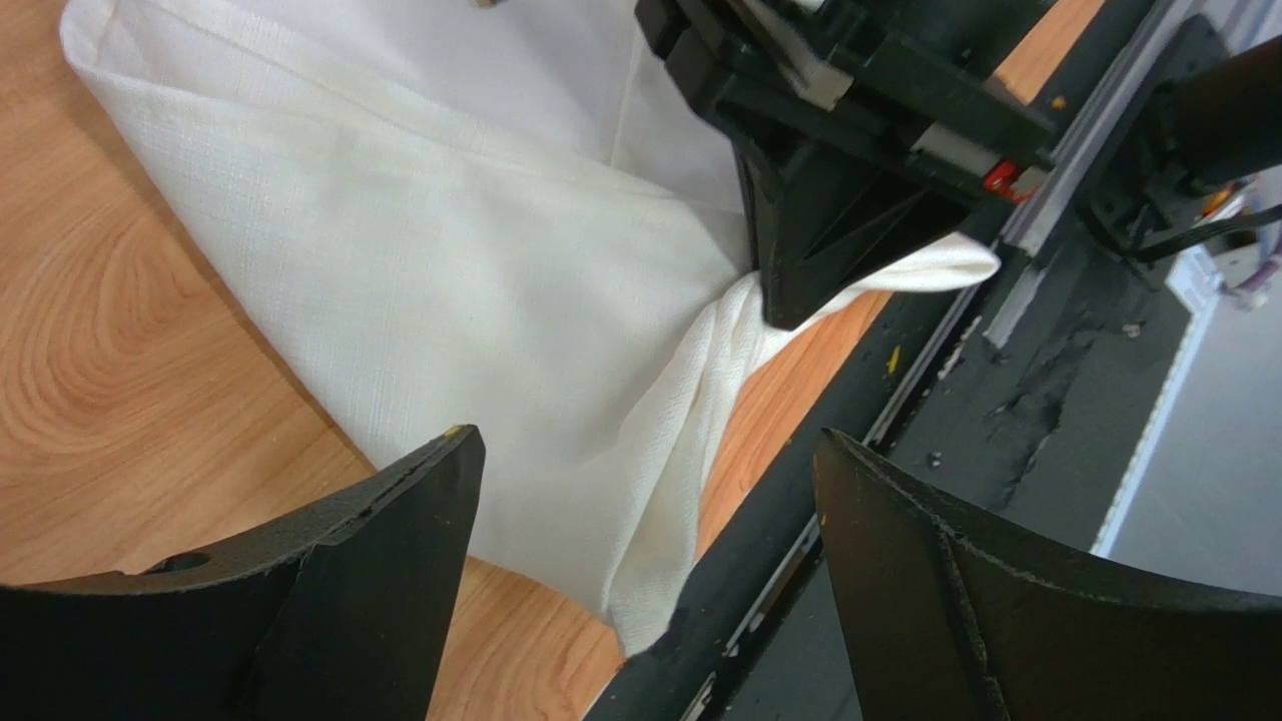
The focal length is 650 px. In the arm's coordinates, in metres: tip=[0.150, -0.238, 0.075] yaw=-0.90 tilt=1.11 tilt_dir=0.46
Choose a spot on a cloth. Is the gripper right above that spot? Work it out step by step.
Cloth: pixel (443, 173)
Spot straight below the gripper: (587, 458)
Error right in the image ≈ -0.045 m
Error up in the image ≈ 0.089 m
Image right, in the arm's axes = (cos(yaw), sin(yaw)) = (cos(-0.90), sin(-0.90)) = (0.622, -0.783)
Image up, in the arm's axes = (-sin(yaw), cos(yaw)) = (0.783, 0.622)
Move = error right × image right + error up × image up = -0.045 × (0.622, -0.783) + 0.089 × (0.783, 0.622) = (0.042, 0.091) m
Target = tip + move = (0.150, -0.238) + (0.042, 0.091) = (0.192, -0.147) m
Length of the move = √(0.042² + 0.091²) = 0.100 m
Lined up (within 0.02 m)? 0.100 ≥ 0.02, so no
